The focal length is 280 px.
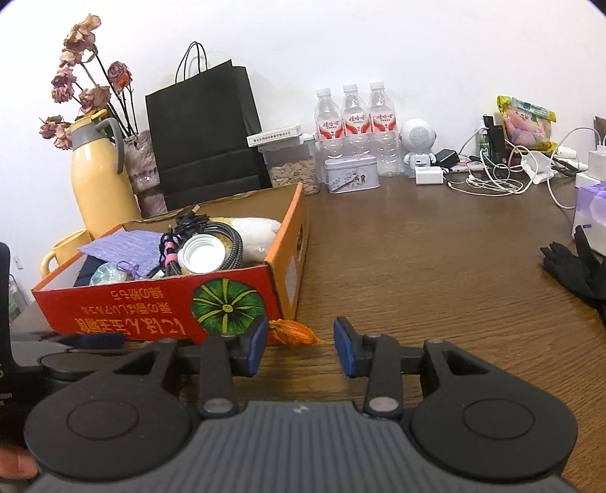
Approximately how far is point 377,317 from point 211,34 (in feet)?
2.42

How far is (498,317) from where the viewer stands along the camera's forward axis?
0.18 metres

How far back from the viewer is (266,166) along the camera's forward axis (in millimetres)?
591

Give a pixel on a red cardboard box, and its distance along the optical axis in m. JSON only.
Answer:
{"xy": [159, 303], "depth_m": 0.196}

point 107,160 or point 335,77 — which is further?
point 335,77

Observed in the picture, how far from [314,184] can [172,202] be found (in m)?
0.35

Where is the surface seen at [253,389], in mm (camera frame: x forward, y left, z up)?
(173, 32, -91)

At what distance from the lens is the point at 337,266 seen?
29.8 centimetres

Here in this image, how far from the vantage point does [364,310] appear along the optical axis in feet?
0.74

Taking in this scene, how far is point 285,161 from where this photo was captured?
0.56 metres

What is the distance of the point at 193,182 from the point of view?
1.978 ft

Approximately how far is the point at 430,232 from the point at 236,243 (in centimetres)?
23.2

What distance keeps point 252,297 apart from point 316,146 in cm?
49.5

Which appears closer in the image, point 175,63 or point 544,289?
point 544,289

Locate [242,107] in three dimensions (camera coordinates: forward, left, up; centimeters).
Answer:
(51.9, 12.3, 30.1)

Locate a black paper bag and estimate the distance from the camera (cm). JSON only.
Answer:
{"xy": [205, 140], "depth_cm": 55.9}

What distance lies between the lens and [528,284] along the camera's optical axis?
197 millimetres

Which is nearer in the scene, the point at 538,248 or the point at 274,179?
the point at 538,248

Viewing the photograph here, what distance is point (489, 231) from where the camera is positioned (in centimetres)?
29.8
